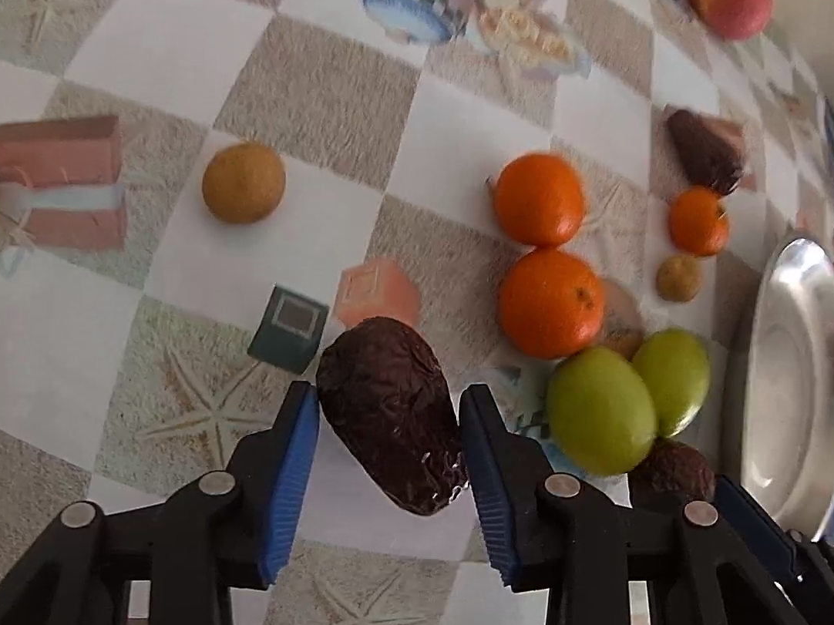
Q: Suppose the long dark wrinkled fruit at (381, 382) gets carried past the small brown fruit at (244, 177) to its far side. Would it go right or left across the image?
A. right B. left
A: B
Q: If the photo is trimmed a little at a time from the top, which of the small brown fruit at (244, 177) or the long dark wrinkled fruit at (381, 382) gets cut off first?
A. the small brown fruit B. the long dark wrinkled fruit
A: A
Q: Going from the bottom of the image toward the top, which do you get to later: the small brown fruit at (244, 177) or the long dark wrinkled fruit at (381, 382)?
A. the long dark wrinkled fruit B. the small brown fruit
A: B
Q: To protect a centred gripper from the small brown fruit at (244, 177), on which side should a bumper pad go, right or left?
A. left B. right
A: A
